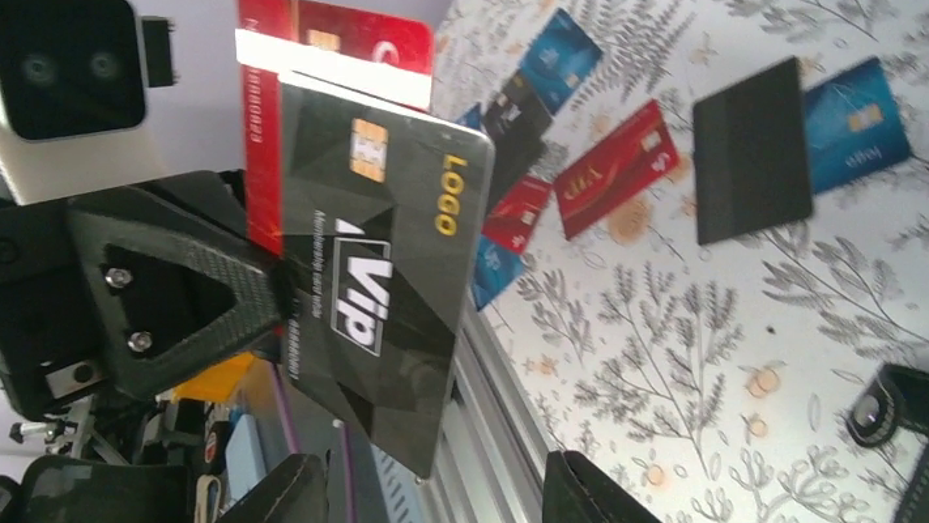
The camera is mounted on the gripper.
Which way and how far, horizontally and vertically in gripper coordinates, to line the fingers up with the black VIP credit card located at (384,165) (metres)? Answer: 0.012 m to the left, 0.045 m up
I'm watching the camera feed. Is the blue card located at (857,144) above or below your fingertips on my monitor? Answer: above
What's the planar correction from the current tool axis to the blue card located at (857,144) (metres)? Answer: 0.172 m to the right, 0.023 m up
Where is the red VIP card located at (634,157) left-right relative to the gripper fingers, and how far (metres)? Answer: 0.112 m to the right
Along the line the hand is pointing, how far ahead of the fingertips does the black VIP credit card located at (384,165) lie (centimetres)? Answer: 3.6 cm
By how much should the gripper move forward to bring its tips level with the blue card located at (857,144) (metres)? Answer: 0.168 m
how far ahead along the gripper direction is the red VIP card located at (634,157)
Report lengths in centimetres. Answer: 26.4 cm
